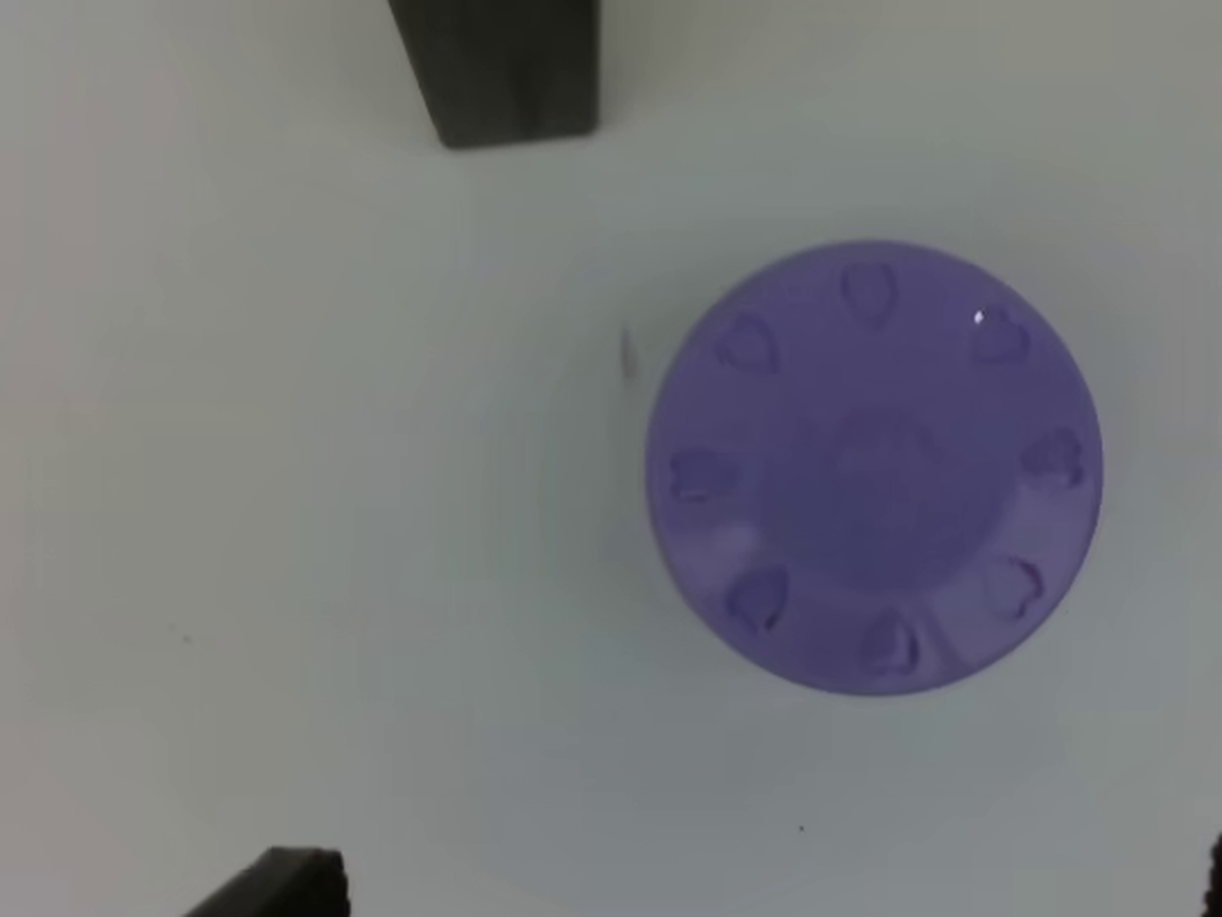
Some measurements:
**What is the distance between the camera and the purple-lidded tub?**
22.2cm.

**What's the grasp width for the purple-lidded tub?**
7.5cm.

